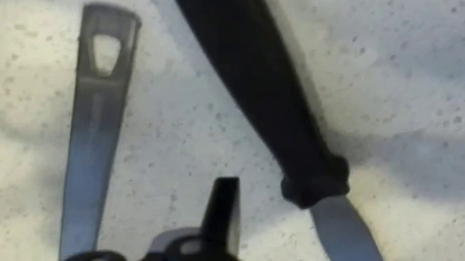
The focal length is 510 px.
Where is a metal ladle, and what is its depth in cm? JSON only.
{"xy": [95, 131], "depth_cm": 23.0}
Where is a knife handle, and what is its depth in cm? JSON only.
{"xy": [253, 61], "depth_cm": 20.1}
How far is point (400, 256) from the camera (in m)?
0.305
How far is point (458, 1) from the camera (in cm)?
21.3
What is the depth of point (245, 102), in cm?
21.3
